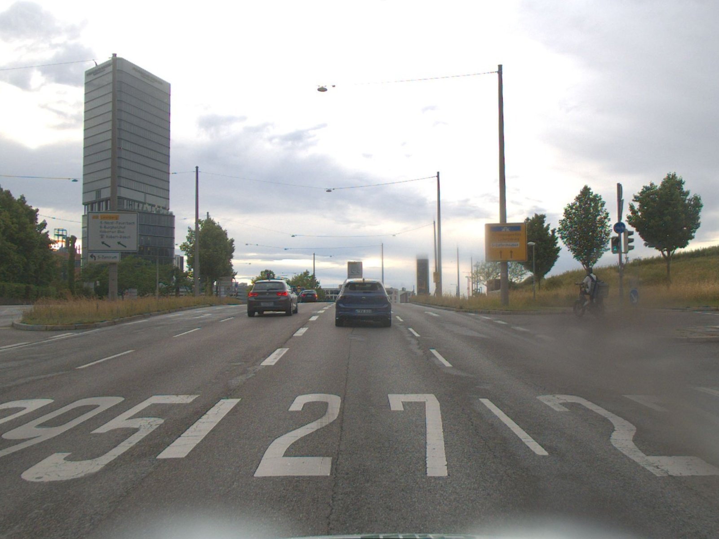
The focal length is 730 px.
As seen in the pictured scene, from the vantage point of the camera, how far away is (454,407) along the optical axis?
28.0 ft

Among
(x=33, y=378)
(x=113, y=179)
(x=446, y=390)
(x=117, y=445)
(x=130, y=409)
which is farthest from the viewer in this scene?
(x=113, y=179)

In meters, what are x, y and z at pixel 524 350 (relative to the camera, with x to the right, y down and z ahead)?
(3.44, 1.62, 15.06)

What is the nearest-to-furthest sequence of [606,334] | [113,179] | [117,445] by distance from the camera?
[117,445]
[606,334]
[113,179]

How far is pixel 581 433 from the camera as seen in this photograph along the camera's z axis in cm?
710

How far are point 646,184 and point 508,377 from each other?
28703mm

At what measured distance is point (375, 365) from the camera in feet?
41.3

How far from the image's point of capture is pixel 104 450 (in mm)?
6704

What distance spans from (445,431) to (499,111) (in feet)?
100

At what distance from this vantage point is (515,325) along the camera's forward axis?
72.9ft

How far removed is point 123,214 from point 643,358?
89.9 ft

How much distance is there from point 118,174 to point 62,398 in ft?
89.3

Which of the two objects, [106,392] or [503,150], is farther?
[503,150]

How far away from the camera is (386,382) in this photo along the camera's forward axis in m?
10.7

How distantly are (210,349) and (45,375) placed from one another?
4.14 meters

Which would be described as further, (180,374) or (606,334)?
(606,334)

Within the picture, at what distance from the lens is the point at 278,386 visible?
10317 mm

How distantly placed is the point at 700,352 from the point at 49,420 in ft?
38.8

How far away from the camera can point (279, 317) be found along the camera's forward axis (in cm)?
2854

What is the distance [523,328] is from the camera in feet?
69.4

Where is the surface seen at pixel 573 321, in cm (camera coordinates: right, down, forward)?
(683, 159, 2295)

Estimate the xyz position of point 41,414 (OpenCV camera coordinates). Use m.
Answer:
(-3.67, 1.60, 8.50)

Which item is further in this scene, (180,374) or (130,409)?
(180,374)
